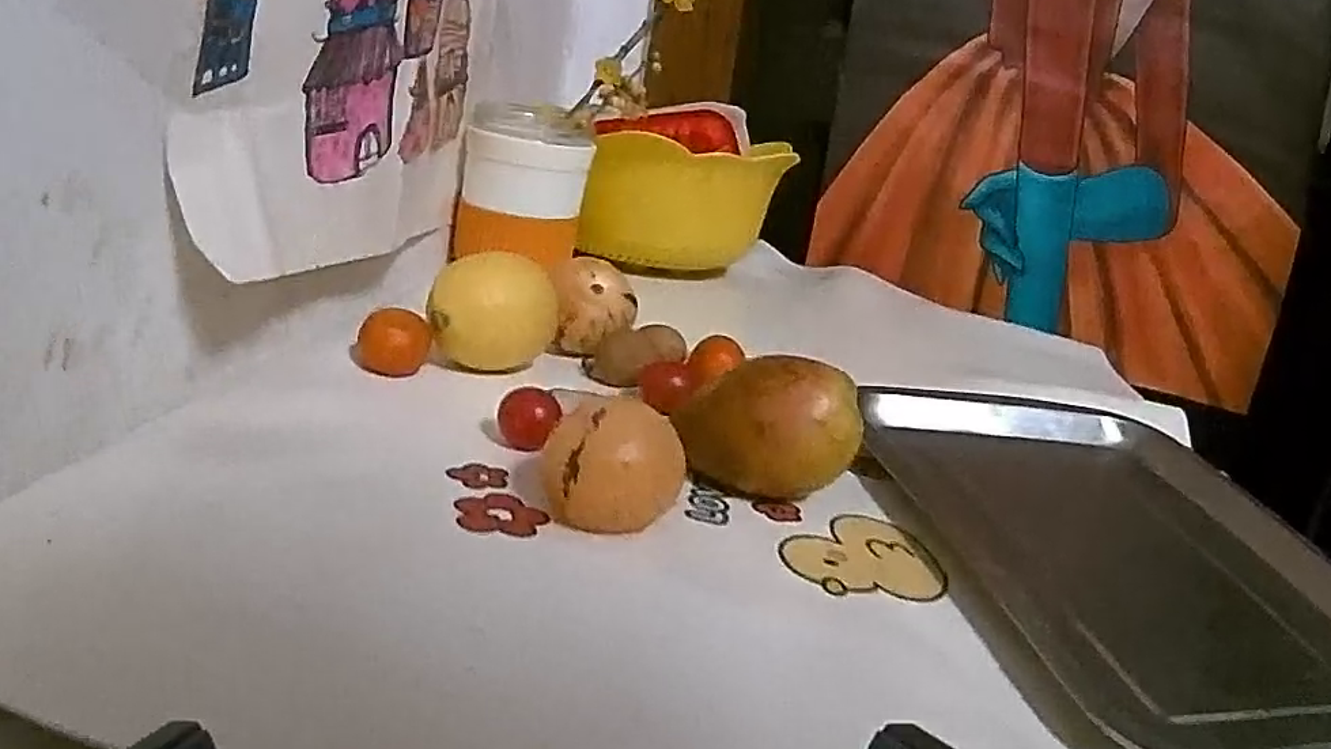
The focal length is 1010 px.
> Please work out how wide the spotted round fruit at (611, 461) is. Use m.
Just about 0.047 m.
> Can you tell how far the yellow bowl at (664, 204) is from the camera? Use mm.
About 676 mm.
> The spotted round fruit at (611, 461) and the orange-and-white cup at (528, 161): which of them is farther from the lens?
The orange-and-white cup lies farther out.
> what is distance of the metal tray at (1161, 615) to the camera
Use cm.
Roughly 32.6 cm from the viewpoint.
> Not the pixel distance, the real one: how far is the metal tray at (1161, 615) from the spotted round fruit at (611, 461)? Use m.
About 0.219 m, straight-line.
